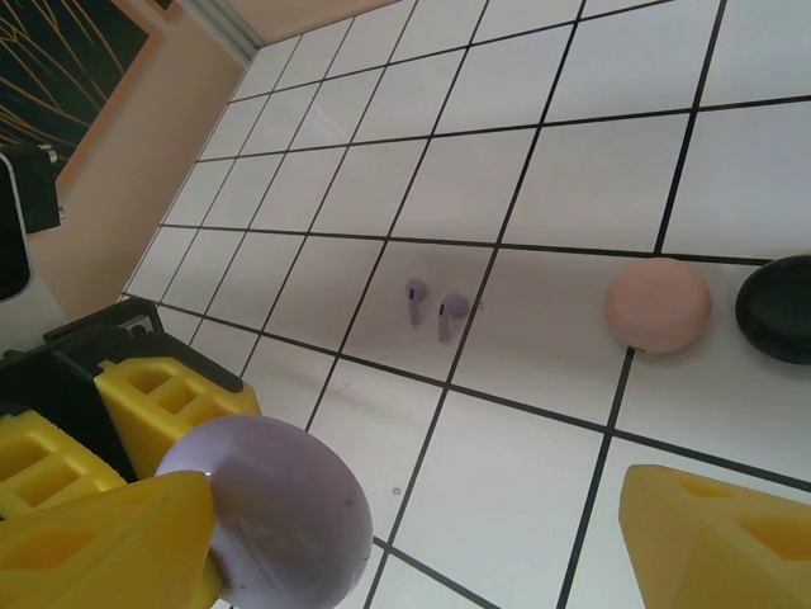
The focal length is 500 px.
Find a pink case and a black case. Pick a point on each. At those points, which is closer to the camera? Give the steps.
Pink case: pixel (658, 306), depth ≈ 24.2 cm
Black case: pixel (776, 308), depth ≈ 21.5 cm
Compare the depths: 21.5 < 24.2
Answer: black case
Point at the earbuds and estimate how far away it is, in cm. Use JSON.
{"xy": [417, 301], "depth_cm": 35.0}
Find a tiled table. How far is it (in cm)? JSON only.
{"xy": [570, 152], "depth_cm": 33.6}
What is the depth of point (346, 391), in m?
0.36
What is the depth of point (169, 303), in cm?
55.5
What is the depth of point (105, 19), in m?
0.64
